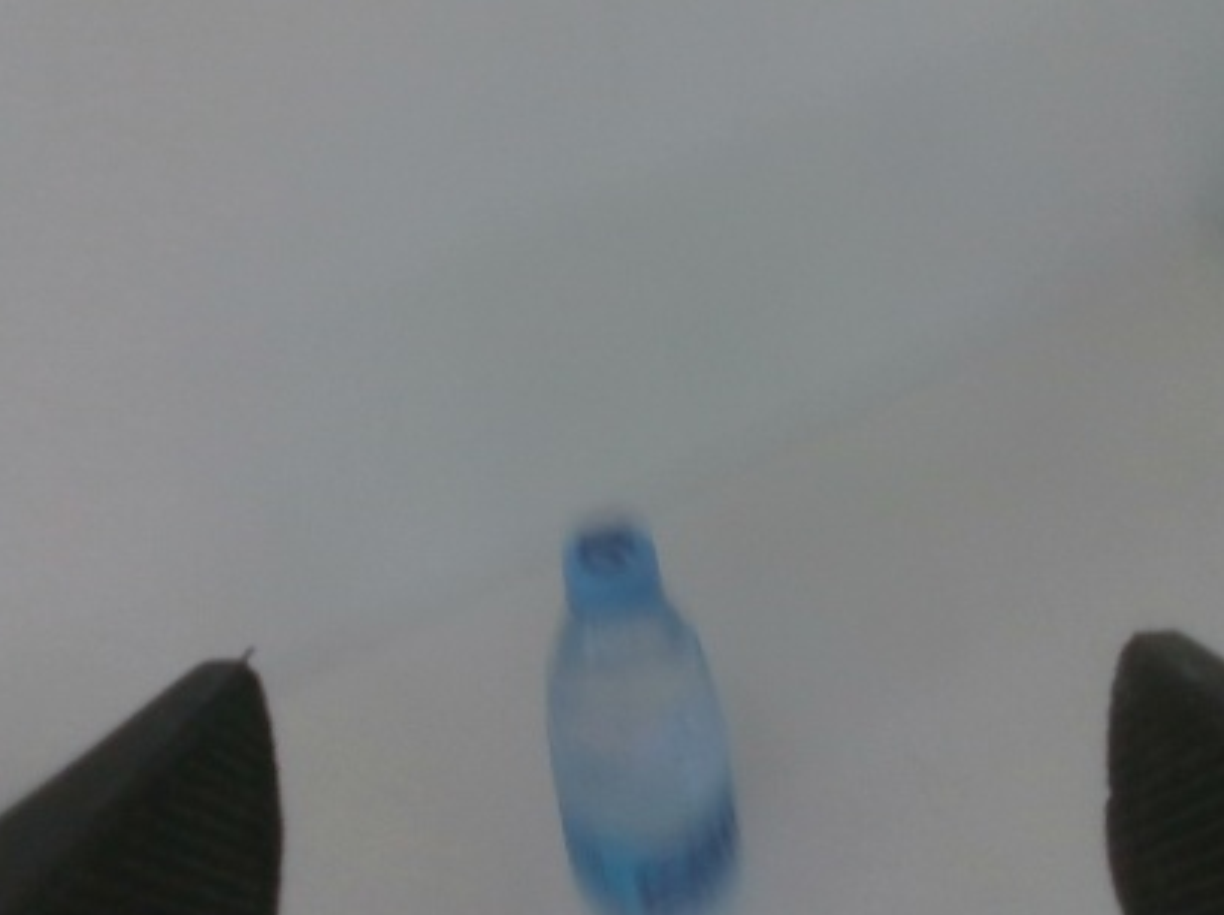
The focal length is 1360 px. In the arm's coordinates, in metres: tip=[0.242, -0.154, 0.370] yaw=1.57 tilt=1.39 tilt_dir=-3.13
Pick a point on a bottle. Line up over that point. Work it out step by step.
Bottle: pixel (639, 744)
Spot straight below the gripper: below the image
Offset right in the image ≈ -0.030 m
Offset up in the image ≈ 0.240 m
Image right, in the arm's axes = (cos(yaw), sin(yaw)) = (cos(1.57), sin(1.57)) = (0.001, 1.000)
Image up, in the arm's axes = (-sin(yaw), cos(yaw)) = (-1.000, 0.001)
Move = offset right * image right + offset up * image up = -0.030 * (0.001, 1.000) + 0.240 * (-1.000, 0.001) = (-0.240, -0.030) m
Goal = tip + move = (0.242, -0.154) + (-0.240, -0.030) = (0.002, -0.184) m
Length of the move = sqrt((-0.240)^2 + (-0.030)^2) = 0.242 m
Lined up before the move (within 0.02 m)? 0.242 >= 0.02, so no
